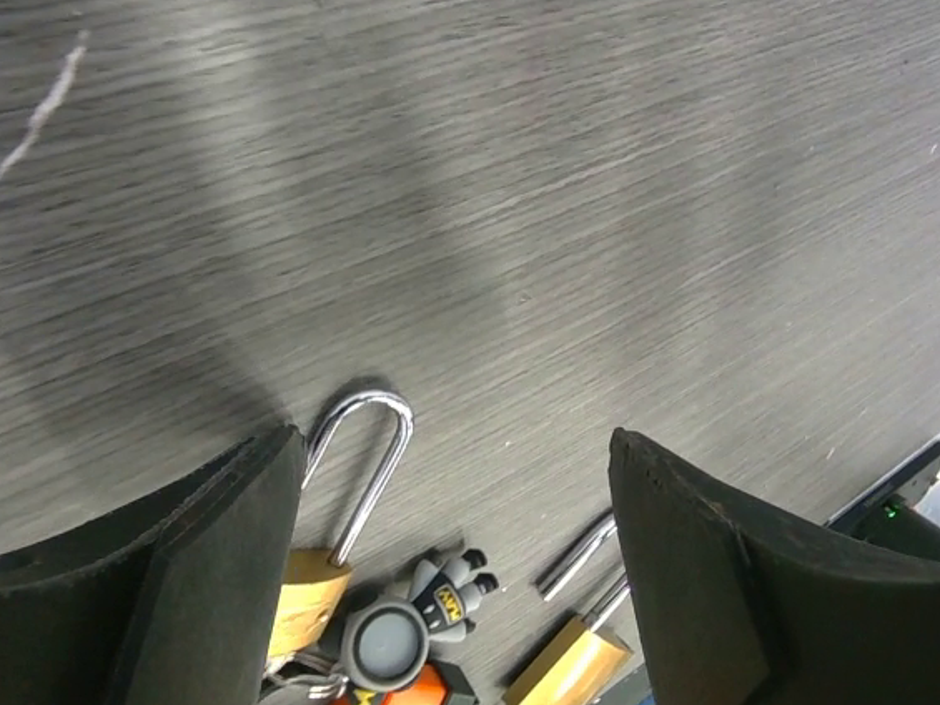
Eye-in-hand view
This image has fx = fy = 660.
To be level with the shackle located at (351, 403), the gripper must still advance 12mm.
Right now, the padlock located at (318, 574) is 59mm from the gripper tips.
The horizontal offset in the image from the tool tip to the shackle located at (351, 403) is 25mm to the left.
